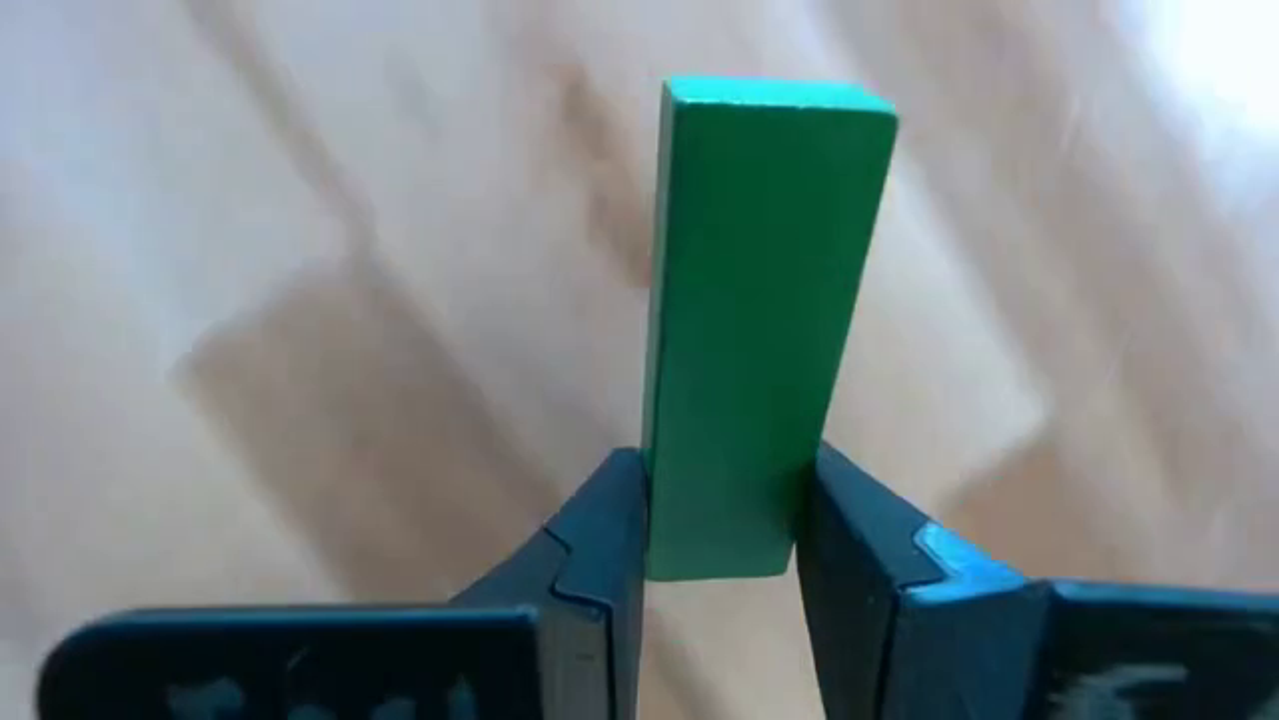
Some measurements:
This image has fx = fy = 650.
### The green block at pixel column 774, row 147 width?
1. 12 mm
2. 24 mm
3. 6 mm
4. 50 mm
2.

### Please tell me the depth of the green block at pixel column 774, row 147 as seen from the camera.
1. 32 mm
2. 15 mm
3. 68 mm
3.

